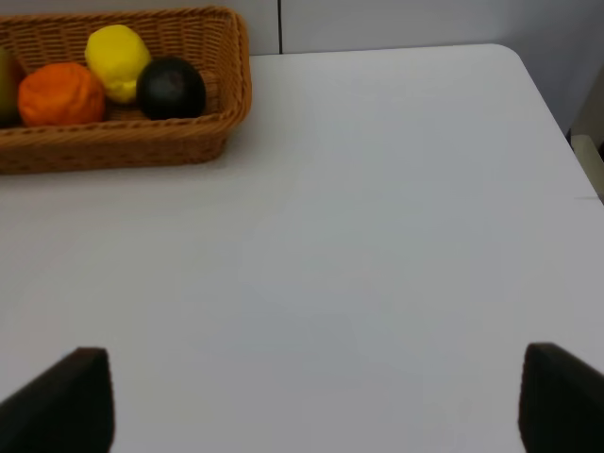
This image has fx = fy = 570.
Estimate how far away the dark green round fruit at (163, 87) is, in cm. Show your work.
Actual size ≈ 6.1 cm
Opposite edges: (136, 90), (204, 85)
Size in the image = sqrt((204 - 136)^2 + (90 - 85)^2) = 68 px
Depth = focal length * actual size / size in the image = 570 * 6.1 / 68 = 51.1 cm
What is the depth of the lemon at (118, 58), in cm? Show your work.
Actual size ≈ 6.5 cm
Opposite edges: (100, 29), (135, 85)
Size in the image = sqrt((135 - 100)^2 + (85 - 29)^2) = 66 px
Depth = focal length * actual size / size in the image = 570 * 6.5 / 66 = 56.1 cm
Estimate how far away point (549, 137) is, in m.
0.556
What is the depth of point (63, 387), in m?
0.098
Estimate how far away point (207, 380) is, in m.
0.387
